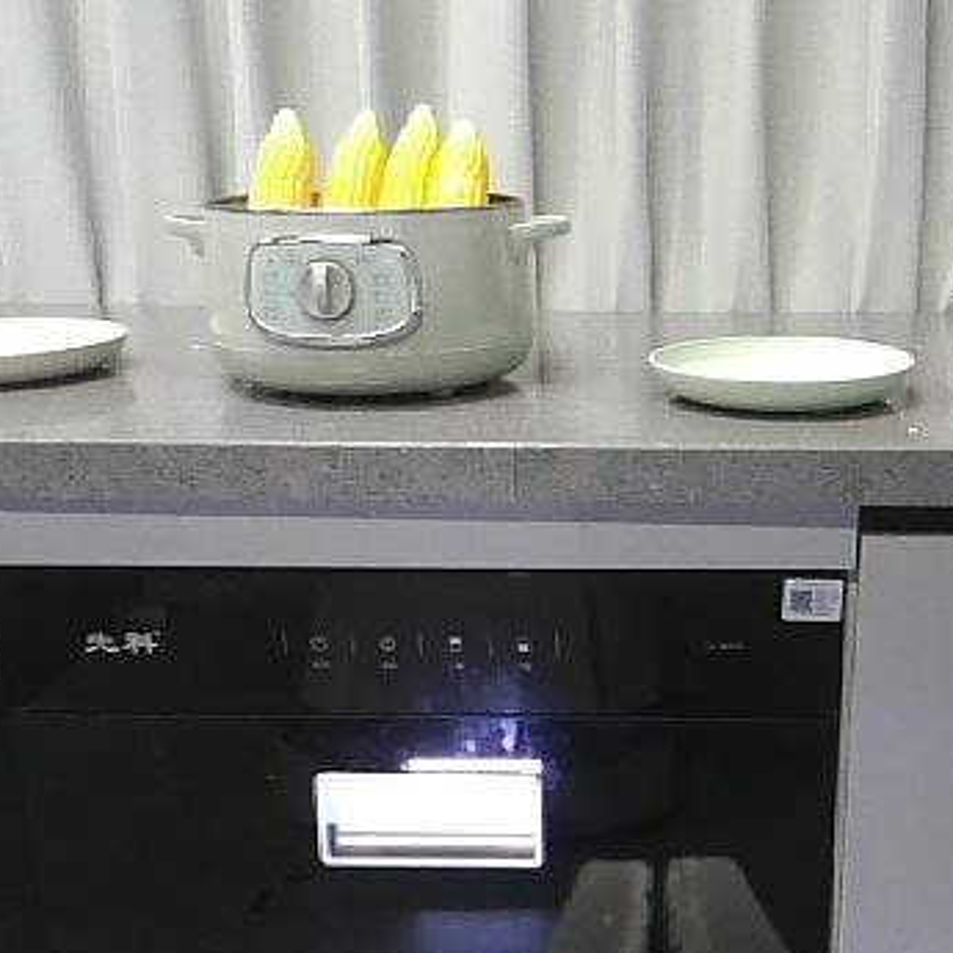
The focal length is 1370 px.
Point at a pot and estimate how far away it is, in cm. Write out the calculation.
Position in the image: (382, 302)
Edges: (208, 295), (531, 295)
Apparent size = 531 - 208 = 323 px
True size ~ 23.4 cm
Depth = focal length * true size / apparent size = 1370 * 23.4 / 323 = 99.3 cm
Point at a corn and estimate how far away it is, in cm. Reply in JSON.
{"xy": [285, 153], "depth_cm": 107.2}
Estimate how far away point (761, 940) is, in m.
0.102
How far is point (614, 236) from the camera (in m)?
1.469
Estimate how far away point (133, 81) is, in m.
1.417
